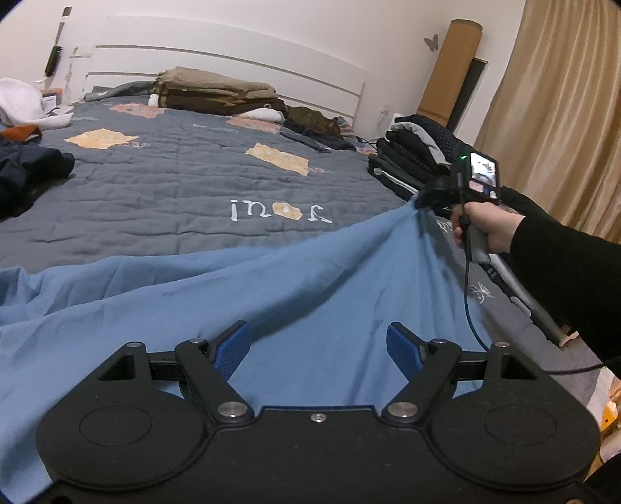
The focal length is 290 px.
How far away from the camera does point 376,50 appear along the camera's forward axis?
1.617 meters

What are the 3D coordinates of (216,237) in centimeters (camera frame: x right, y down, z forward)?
(-14.1, -2.6, 38.0)

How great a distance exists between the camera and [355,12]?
140.4cm

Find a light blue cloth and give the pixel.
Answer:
(271, 294)

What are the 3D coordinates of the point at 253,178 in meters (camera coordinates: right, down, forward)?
(-0.149, -0.175, 0.627)

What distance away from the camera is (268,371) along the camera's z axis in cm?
22.9

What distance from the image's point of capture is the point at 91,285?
211 mm

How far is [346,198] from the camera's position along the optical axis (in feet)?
2.267

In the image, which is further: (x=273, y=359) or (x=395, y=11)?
(x=395, y=11)

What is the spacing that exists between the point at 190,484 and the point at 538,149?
1806 millimetres

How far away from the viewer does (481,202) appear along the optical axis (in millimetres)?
396

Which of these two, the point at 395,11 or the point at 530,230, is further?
the point at 395,11

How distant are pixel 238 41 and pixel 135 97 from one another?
2.134 ft

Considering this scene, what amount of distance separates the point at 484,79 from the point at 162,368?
7.373 feet

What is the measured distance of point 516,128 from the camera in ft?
4.291

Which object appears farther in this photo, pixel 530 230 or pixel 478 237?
pixel 478 237

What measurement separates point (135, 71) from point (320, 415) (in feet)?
5.826

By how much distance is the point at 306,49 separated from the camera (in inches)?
56.92

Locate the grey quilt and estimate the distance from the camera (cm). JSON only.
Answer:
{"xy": [174, 186], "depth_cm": 46.5}
